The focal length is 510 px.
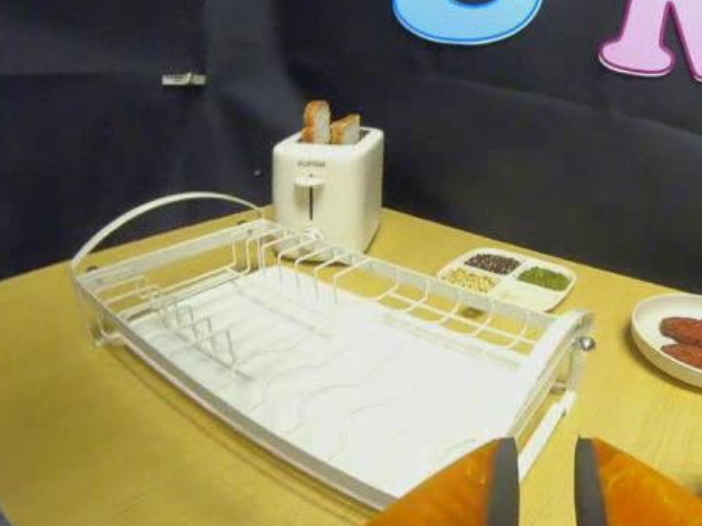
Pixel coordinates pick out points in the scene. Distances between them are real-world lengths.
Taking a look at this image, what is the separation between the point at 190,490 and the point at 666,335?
1.621ft

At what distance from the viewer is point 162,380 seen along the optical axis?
434 mm

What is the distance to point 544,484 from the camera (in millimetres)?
311

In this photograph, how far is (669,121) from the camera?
59.2 centimetres

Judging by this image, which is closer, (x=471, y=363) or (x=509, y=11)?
(x=471, y=363)

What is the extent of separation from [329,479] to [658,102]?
0.674 m

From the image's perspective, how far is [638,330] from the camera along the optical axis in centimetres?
45.6

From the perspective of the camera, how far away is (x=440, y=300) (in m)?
0.565

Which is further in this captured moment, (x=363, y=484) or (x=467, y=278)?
(x=467, y=278)

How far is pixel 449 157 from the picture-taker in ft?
2.657

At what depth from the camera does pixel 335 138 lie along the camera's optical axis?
0.673m

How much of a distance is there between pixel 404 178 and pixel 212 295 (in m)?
0.438

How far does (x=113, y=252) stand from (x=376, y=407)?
509mm

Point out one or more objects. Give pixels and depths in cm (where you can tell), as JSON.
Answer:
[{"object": "white wire dish rack", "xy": [321, 357]}, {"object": "white toaster", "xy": [329, 184], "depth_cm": 61.1}]

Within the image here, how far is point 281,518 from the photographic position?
11.40 inches

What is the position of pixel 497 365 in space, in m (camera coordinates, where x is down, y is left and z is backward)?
(0.109, -0.130, -0.453)

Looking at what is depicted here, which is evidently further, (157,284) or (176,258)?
(157,284)

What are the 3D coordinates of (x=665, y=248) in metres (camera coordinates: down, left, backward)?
(-0.021, -0.456, -0.653)
